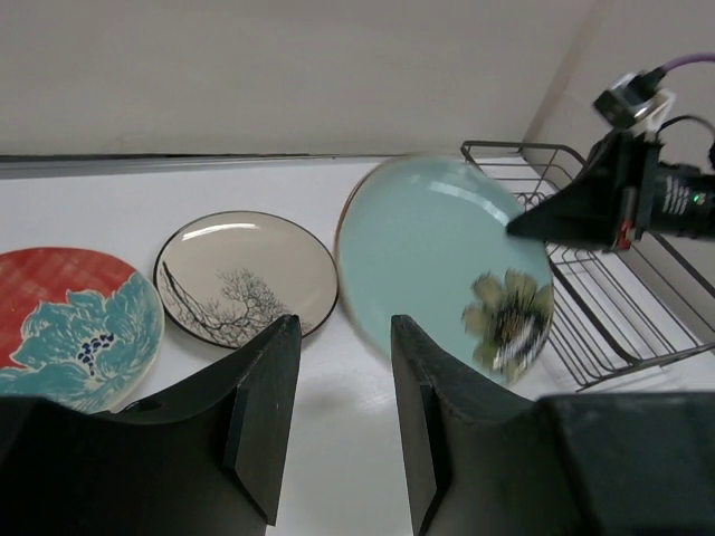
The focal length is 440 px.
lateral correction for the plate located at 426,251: right
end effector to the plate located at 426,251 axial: 14.9cm
